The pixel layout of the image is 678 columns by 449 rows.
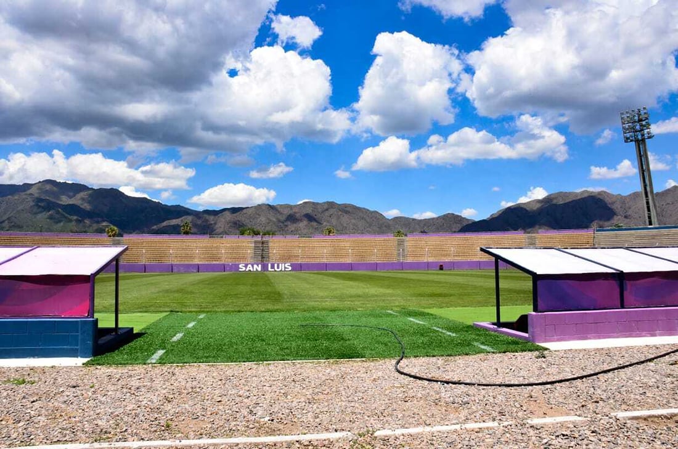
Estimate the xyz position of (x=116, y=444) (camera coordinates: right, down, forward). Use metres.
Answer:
(-2.52, 2.49, 5.23)

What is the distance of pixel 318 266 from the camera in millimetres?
56188

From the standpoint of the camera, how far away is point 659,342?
411 inches

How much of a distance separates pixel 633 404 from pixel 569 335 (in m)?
4.34

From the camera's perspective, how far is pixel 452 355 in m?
9.54

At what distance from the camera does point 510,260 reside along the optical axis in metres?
11.2

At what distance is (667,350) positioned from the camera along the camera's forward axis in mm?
9711

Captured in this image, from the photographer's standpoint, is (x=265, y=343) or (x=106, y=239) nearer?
(x=265, y=343)

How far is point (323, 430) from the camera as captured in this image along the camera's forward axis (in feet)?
18.2

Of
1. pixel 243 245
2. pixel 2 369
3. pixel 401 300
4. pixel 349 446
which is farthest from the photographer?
pixel 243 245

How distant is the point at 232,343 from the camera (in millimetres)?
10992

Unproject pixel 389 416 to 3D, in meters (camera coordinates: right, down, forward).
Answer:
(0.66, 2.51, 6.04)

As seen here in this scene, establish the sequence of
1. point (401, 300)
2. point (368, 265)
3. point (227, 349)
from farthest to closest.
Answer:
point (368, 265), point (401, 300), point (227, 349)

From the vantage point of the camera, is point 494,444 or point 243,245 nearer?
point 494,444

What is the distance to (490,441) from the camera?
5227mm

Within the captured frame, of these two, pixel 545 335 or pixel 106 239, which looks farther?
pixel 106 239

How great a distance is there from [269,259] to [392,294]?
47.4 meters

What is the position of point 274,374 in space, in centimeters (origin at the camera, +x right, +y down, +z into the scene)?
(-114, 265, 815)

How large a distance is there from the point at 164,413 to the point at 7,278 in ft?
19.1

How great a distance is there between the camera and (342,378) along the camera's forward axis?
7848 millimetres

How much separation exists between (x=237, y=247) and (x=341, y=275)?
104ft

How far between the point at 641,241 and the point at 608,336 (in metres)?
61.5

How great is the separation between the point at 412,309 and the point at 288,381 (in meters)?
10.2
